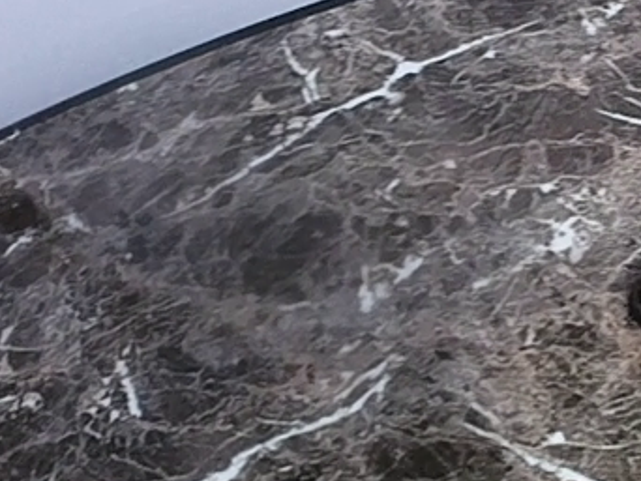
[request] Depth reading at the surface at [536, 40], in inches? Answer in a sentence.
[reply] The surface at [536, 40] sits about 16.3 in away.
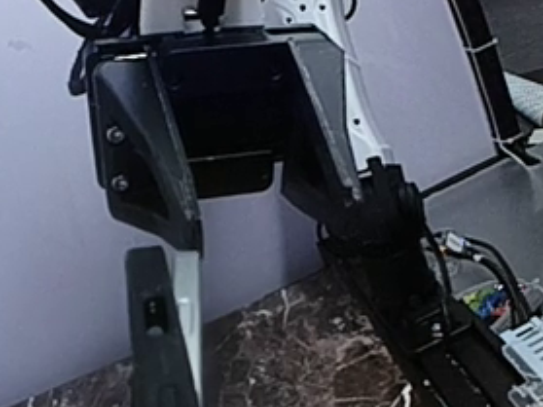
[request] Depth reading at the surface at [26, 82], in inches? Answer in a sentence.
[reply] The surface at [26, 82] sits about 29.3 in away.
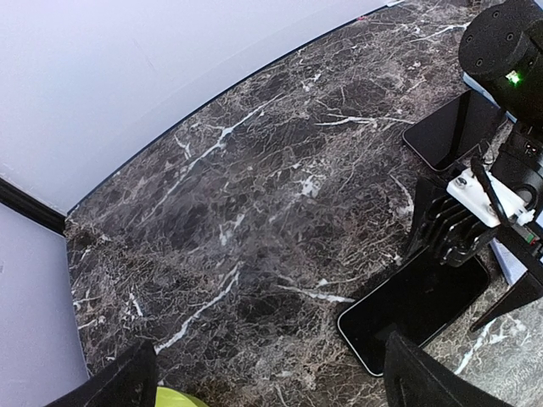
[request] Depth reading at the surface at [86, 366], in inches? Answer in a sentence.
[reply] The surface at [86, 366] sits about 12.7 in away.
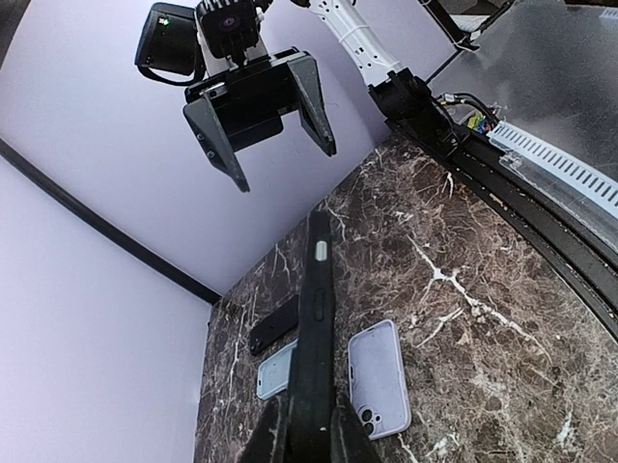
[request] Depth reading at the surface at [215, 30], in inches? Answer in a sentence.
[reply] The surface at [215, 30] sits about 7.1 in away.
